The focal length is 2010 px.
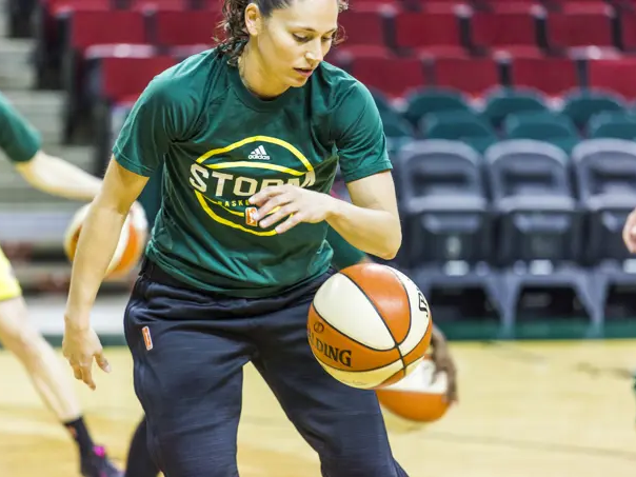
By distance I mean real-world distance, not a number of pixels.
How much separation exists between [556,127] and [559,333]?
94.8 inches

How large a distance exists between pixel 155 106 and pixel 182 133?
0.41 ft

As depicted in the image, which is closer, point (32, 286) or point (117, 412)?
point (117, 412)

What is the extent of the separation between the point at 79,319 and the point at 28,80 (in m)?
13.6

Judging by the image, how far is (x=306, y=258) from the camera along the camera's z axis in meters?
5.02

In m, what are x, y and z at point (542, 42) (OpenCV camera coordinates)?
(2.26, -1.97, 20.19)

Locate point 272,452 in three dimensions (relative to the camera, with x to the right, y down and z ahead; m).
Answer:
(-0.20, 0.93, 8.75)

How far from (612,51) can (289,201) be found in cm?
1621

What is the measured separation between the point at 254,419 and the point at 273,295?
4962 millimetres

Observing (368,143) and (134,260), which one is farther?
(134,260)

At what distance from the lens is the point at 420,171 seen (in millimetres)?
14834

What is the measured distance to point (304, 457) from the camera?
8620mm

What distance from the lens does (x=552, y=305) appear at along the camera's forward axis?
49.8 ft

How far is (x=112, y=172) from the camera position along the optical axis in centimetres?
464

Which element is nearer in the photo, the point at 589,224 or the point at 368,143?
the point at 368,143

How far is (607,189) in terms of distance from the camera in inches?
602

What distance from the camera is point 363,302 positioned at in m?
4.72

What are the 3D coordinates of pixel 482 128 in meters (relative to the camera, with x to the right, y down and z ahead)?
(1.30, -0.87, 15.84)

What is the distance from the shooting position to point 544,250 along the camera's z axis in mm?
14739

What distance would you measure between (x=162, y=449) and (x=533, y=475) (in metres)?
3.57

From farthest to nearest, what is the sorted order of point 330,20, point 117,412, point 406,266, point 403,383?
1. point 406,266
2. point 117,412
3. point 403,383
4. point 330,20

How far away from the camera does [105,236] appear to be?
15.3 feet

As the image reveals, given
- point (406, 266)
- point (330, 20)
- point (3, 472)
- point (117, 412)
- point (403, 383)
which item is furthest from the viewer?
point (406, 266)
